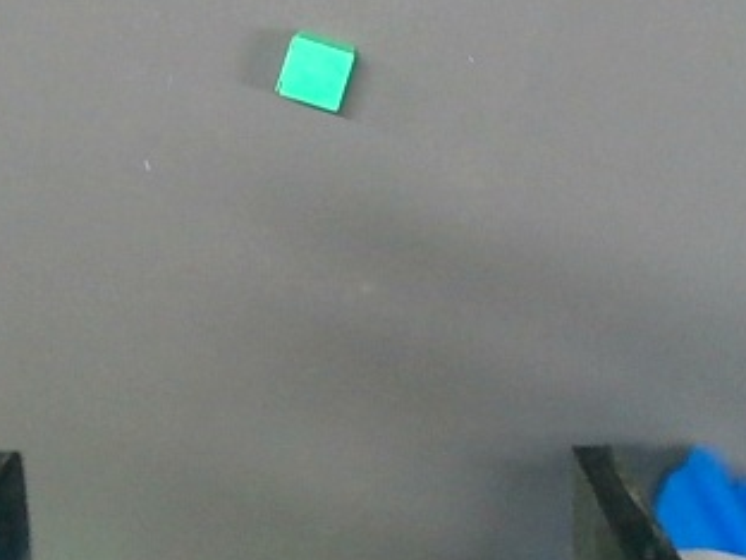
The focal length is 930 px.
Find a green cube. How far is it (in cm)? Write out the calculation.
Position in the image: (316, 65)
Edge pixels: (305, 104), (327, 38)
Apparent span = sqrt((327 - 305)**2 + (104 - 38)**2) = 70 px
Physical span ~ 4.2 cm
Depth = focal length * physical span / apparent span = 930 * 4.2 / 70 = 55.8 cm
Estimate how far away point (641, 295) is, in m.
0.601
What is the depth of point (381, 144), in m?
0.580
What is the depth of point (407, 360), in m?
0.615
